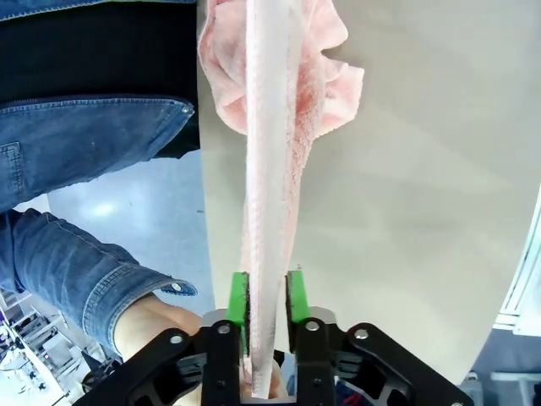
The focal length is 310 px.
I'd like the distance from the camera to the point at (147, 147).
It's roughly 469 mm from the lens.
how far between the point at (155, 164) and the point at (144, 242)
644 mm or so.
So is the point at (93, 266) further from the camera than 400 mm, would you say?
No.
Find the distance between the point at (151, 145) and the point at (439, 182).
Around 459 mm.
